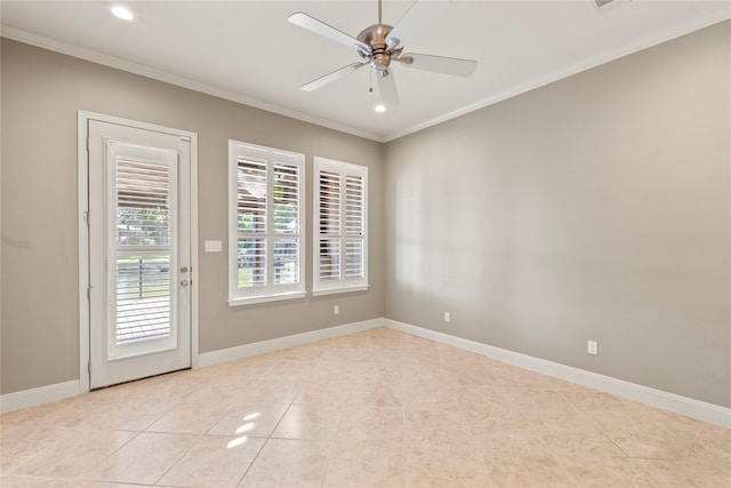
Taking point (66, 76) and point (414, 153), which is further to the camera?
point (414, 153)

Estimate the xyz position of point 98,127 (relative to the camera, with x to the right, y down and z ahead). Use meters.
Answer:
(-2.41, -1.05, 2.88)

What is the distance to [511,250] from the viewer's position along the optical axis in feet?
11.7

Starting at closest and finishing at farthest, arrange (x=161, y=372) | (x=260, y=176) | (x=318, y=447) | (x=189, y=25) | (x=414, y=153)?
(x=318, y=447) < (x=189, y=25) < (x=161, y=372) < (x=260, y=176) < (x=414, y=153)

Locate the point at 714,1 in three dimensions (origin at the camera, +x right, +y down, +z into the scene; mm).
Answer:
(2460, -1707, 2248)

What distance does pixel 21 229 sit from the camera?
2.57 m

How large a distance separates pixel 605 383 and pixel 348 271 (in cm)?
317

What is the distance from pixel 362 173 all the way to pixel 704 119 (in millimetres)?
3603

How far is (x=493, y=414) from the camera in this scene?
250 cm

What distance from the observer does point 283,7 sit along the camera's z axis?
2291mm

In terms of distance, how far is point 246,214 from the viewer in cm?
376

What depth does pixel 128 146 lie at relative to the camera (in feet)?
9.90

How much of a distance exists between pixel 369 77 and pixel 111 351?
3551 millimetres

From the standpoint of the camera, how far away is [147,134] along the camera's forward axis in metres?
3.13

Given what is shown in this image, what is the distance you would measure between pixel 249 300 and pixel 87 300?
1.45 meters

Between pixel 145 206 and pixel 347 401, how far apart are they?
264 cm

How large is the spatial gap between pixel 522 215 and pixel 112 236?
161 inches

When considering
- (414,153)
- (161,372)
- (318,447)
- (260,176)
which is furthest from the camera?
(414,153)

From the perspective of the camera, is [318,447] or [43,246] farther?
[43,246]

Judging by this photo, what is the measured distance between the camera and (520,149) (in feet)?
11.5

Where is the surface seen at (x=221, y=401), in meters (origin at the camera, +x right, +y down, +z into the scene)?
(-1.22, 1.33, 2.69)

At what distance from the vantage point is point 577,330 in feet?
10.1

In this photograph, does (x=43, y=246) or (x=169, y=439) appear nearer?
(x=169, y=439)
